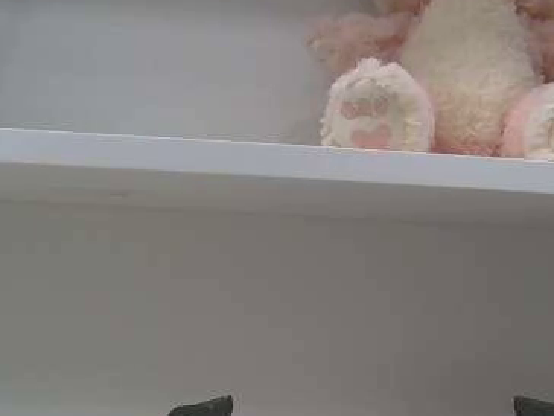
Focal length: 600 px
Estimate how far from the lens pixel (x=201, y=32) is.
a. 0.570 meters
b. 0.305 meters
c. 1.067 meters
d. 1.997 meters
a
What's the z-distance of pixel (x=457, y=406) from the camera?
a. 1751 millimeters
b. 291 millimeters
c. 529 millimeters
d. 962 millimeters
c
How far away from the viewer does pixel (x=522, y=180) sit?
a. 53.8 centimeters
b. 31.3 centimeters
b
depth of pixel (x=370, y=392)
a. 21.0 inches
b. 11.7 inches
a
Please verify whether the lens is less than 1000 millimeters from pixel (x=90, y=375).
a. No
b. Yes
b
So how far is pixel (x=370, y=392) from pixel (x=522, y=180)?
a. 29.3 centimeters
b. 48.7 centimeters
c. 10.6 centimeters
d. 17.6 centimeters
a
